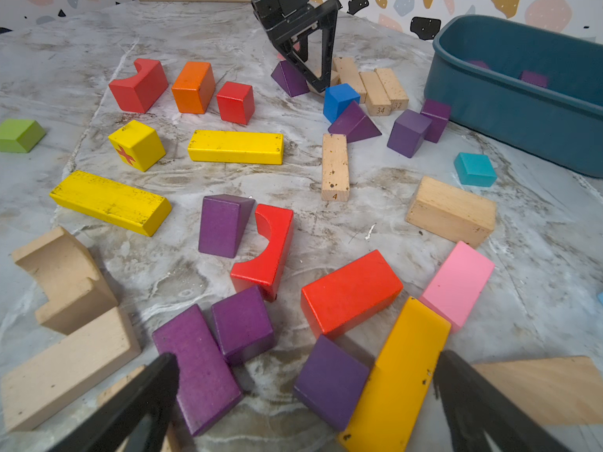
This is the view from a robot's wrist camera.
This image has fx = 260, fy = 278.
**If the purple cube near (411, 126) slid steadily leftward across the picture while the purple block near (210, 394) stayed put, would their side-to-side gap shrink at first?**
Yes.

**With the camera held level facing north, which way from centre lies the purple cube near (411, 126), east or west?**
East.

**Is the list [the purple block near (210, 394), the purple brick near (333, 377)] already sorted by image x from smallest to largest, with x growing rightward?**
Yes.

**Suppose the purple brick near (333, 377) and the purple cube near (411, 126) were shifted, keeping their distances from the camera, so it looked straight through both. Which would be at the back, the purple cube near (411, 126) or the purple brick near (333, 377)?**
The purple cube.

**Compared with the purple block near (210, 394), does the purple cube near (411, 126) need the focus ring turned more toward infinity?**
Yes.

